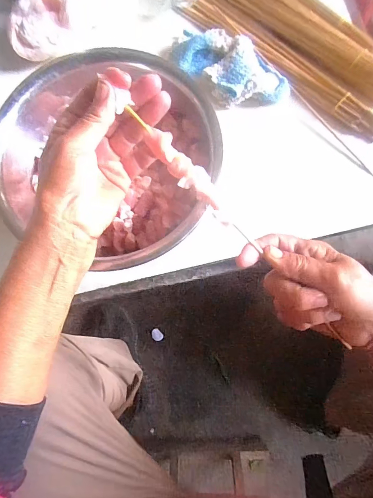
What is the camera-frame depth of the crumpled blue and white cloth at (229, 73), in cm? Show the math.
Opposite edges: (185, 29), (264, 106)
Physical span across the line of sight ≈ 13.7 cm
Span in pixels = sqrt((264 - 185)^2 + (106 - 29)^2) = 110 px
Focal length ≈ 320 px
Distance from the camera = focal length * physical span / span in pixels = 320 * 13.7 / 110 = 39.9 cm
